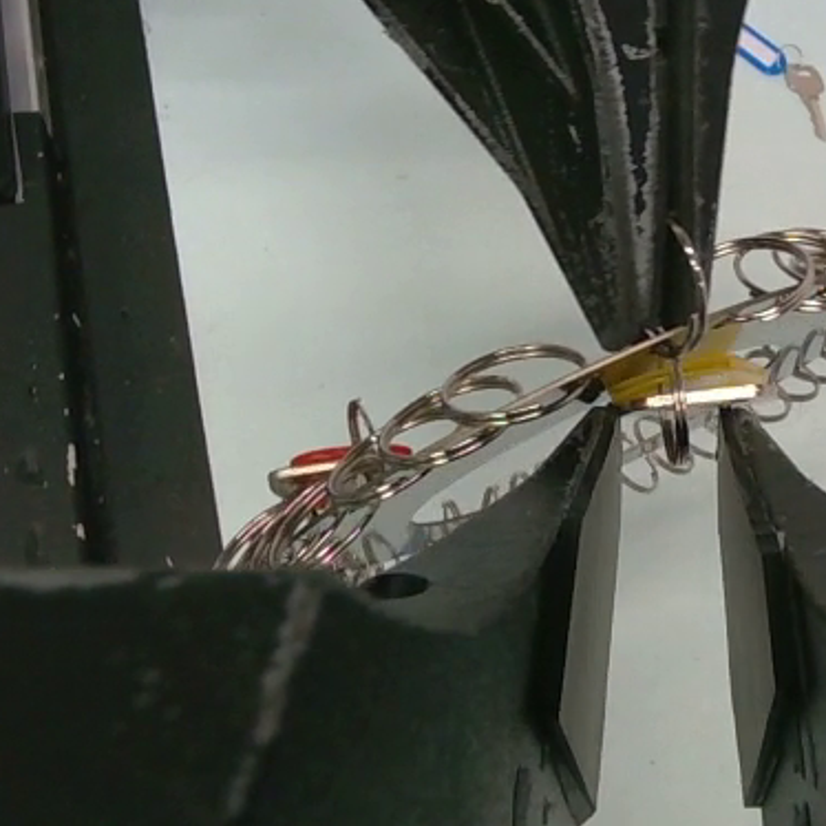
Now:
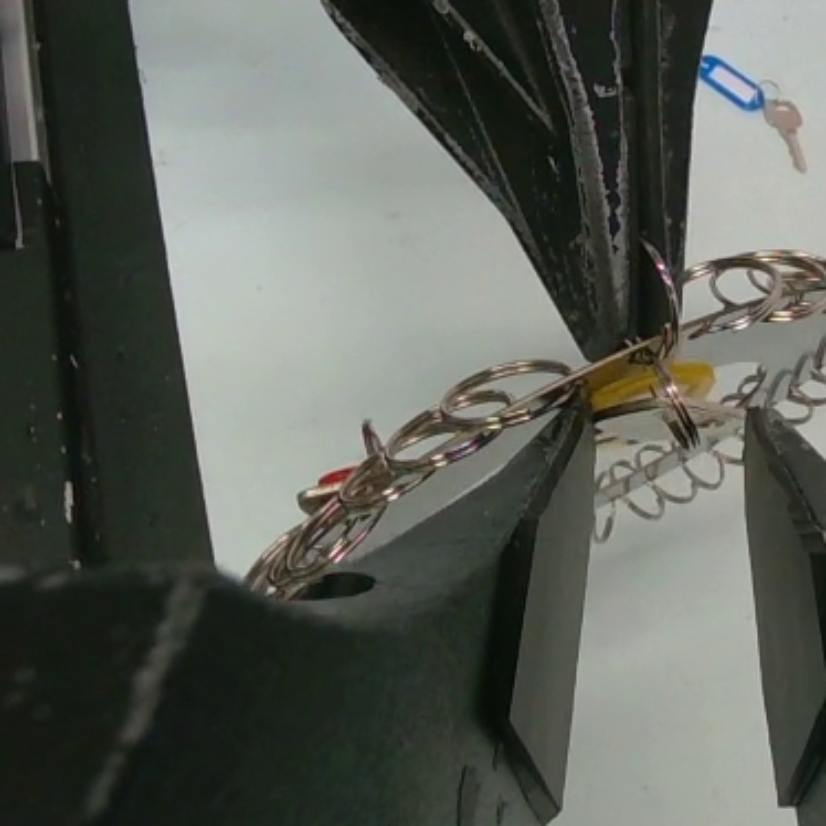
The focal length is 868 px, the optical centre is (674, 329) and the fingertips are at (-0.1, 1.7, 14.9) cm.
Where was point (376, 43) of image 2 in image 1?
out of view
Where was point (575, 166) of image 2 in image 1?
[598, 137]
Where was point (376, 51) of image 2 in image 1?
[383, 2]
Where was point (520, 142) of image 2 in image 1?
[538, 107]
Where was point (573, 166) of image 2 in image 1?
[596, 137]
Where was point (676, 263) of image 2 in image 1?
[706, 248]
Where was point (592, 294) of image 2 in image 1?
[613, 279]
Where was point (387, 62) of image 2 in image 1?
[394, 14]
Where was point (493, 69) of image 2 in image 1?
[511, 24]
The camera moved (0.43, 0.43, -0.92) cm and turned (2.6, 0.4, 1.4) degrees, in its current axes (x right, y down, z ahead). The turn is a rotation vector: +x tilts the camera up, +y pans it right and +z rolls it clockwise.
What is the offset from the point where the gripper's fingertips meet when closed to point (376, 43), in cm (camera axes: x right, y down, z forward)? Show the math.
Match in image 1: out of view, so can't triangulate
Estimated depth: about 14.3 cm
Right of the camera = (x - centre x) * depth / focal length = (376 - 674) * 14.3 / 868 = -4.9 cm
Down from the camera = (y - centre y) * depth / focal length = (43 - 329) * 14.3 / 868 = -4.7 cm
From the fingertips = (right, down, depth) - fingertips = (-4.9, -4.7, 14.3) - (-0.1, 1.7, 14.9) = (-4.8, -6.4, -0.6) cm
Is that point where the fingertips would close? no
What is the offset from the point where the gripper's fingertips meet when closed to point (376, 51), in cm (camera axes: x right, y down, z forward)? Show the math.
Match in image 1: (383, 2)
Lens distortion: too large to triangulate
Estimated depth: about 14.4 cm
Right of the camera = (x - centre x) * depth / focal length = (376 - 674) * 14.4 / 868 = -4.9 cm
Down from the camera = (y - centre y) * depth / focal length = (51 - 329) * 14.4 / 868 = -4.6 cm
From the fingertips = (right, down, depth) - fingertips = (-4.9, -4.6, 14.4) - (-0.1, 1.7, 14.9) = (-4.8, -6.3, -0.5) cm
Is that point where the fingertips would close? no
